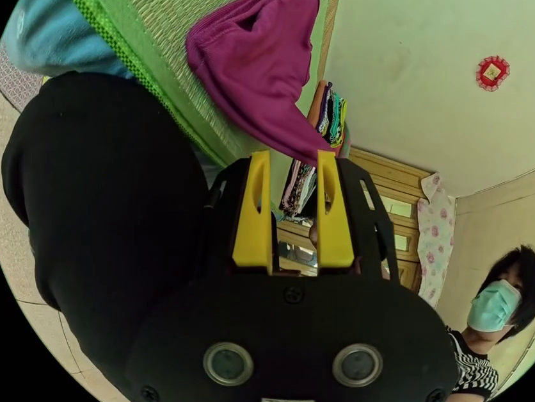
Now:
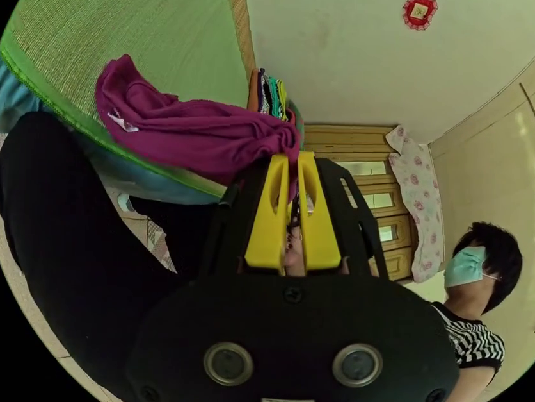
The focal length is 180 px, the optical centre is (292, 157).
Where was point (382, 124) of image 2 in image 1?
[421, 167]
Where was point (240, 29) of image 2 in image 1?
[325, 40]
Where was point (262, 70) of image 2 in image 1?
[330, 84]
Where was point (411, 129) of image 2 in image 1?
[446, 180]
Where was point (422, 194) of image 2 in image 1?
[436, 247]
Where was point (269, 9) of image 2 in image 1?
[355, 29]
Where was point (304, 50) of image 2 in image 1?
[375, 78]
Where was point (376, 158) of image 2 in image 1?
[406, 199]
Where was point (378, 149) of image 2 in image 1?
[411, 191]
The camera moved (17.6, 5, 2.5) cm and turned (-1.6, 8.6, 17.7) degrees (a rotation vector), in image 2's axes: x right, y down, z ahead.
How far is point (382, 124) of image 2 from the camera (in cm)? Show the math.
Match in image 1: (421, 167)
Lens distortion: too large to triangulate
Depth by eye ≈ 286.0 cm
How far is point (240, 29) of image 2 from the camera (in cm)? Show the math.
Match in image 1: (325, 40)
Lens distortion: too large to triangulate
Depth by eye ≈ 107.3 cm
